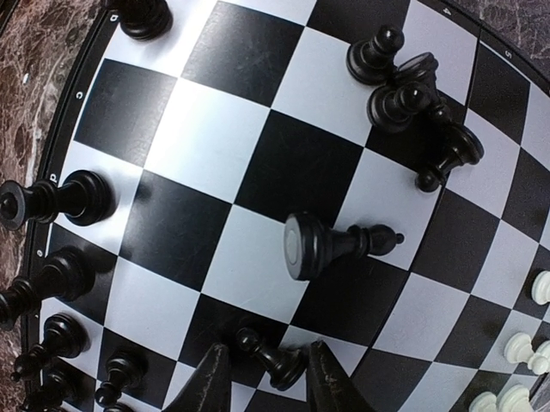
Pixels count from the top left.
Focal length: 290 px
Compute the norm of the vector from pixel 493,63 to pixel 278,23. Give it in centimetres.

9 centimetres

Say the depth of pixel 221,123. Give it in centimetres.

9 centimetres

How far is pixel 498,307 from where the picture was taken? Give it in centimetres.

9 centimetres

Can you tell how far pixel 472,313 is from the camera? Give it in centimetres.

9 centimetres

